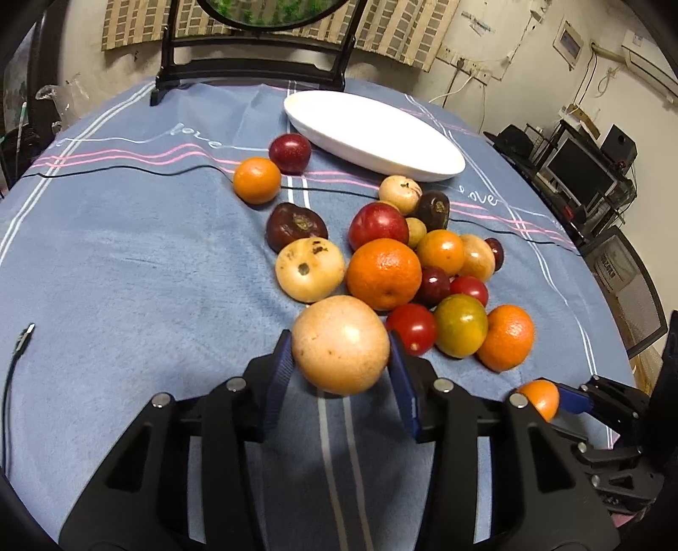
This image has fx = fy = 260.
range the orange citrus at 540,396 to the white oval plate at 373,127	0.40 metres.
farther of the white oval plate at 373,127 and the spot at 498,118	The spot at 498,118.
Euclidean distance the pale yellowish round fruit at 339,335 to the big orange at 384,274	0.05 metres.
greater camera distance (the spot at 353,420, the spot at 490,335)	The spot at 490,335.
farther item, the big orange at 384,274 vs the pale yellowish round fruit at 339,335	The big orange.
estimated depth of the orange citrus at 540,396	0.11 metres.
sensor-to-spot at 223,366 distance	0.11 metres.
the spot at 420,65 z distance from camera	0.78 metres.
